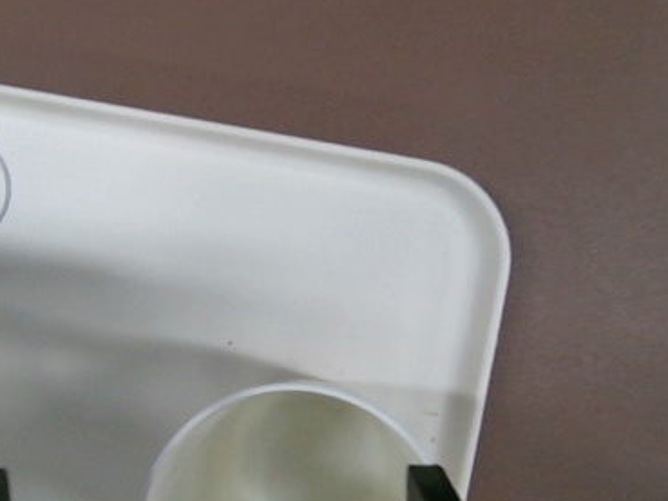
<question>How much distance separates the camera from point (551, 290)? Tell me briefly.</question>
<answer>The depth at point (551, 290) is 0.254 meters.</answer>
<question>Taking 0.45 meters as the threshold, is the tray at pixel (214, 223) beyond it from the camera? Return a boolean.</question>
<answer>False</answer>
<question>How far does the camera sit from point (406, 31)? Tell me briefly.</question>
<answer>The range from the camera to point (406, 31) is 0.259 meters.</answer>
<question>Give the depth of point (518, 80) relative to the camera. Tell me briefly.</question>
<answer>The depth of point (518, 80) is 0.258 meters.</answer>
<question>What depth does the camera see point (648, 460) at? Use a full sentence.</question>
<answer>The estimated depth of point (648, 460) from the camera is 0.251 meters.</answer>
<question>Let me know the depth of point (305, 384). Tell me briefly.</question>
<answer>Point (305, 384) sits 0.236 meters from the camera.</answer>
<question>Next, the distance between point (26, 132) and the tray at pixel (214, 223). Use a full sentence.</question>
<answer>In the real scene, point (26, 132) and the tray at pixel (214, 223) are separated by 0.079 meters, point to point.</answer>
